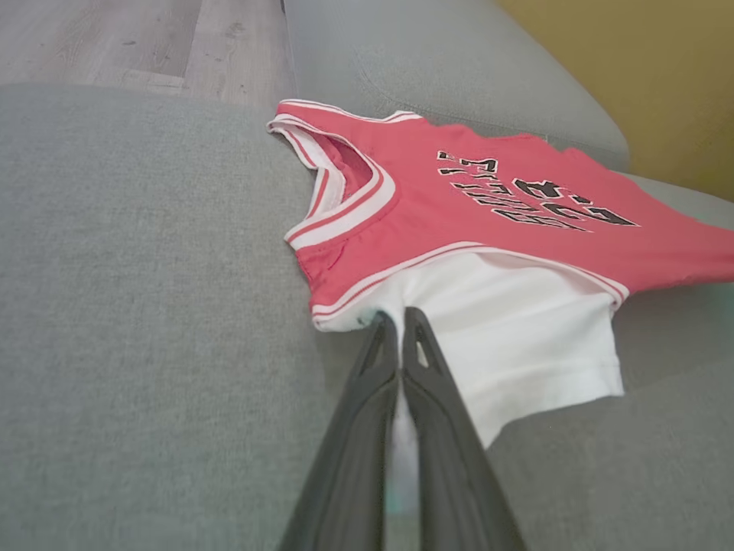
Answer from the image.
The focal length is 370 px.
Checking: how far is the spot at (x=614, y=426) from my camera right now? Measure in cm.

20.0 cm

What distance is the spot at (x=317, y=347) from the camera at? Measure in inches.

7.4 in

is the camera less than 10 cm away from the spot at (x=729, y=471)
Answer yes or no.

No

